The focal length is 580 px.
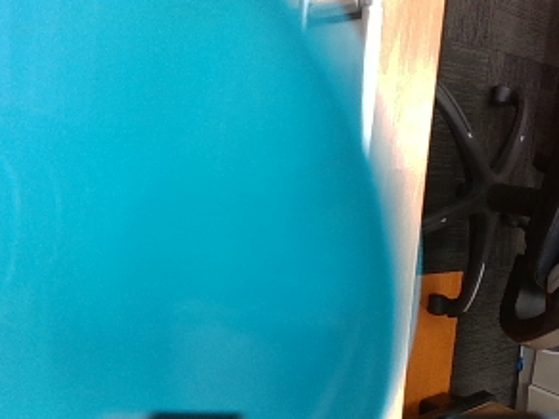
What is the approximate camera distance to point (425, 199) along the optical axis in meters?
1.450

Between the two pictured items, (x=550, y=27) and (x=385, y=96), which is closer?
(x=385, y=96)

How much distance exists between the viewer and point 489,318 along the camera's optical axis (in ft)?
5.519

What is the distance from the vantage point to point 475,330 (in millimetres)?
1656

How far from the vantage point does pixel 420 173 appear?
39.6 cm

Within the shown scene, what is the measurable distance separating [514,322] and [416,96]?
0.925 m

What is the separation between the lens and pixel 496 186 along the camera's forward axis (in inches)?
53.10

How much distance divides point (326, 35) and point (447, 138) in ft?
4.290

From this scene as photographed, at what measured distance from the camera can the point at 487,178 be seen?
53.06 inches

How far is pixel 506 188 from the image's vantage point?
1.322 m

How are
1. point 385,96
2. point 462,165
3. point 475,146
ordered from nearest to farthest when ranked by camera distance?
1. point 385,96
2. point 475,146
3. point 462,165

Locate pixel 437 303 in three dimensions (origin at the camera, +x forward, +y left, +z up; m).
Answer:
(1.492, -0.406, -0.241)

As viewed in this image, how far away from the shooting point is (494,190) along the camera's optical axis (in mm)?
1345

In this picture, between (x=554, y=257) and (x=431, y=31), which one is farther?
(x=554, y=257)

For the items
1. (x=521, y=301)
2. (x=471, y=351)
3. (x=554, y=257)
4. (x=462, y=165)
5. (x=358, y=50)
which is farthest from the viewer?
(x=471, y=351)

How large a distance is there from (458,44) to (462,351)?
0.830m

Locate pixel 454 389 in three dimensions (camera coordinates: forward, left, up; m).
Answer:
(1.635, -0.492, -0.506)

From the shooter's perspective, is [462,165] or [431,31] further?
[462,165]

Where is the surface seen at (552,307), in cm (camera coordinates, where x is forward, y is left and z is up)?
(98.0, -46.1, -16.5)

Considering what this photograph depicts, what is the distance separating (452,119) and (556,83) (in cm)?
63.4

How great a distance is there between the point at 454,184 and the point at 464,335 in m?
0.441

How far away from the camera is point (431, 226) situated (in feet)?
4.261

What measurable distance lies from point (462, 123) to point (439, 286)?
456 millimetres
